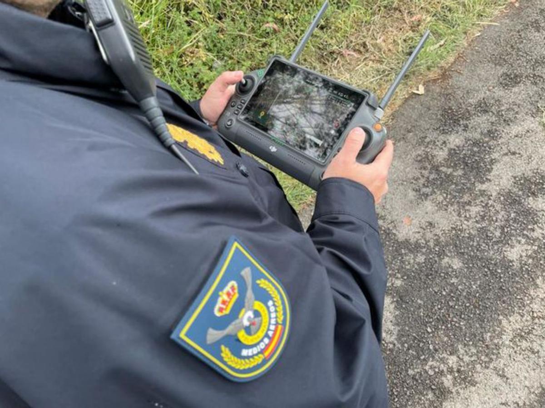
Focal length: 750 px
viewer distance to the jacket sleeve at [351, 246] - 0.831 m.
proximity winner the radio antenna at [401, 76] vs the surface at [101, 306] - The surface at [101, 306].
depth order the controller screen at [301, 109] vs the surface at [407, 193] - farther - The surface at [407, 193].
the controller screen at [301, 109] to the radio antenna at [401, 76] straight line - 0.150 m.
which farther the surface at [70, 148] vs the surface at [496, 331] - The surface at [496, 331].
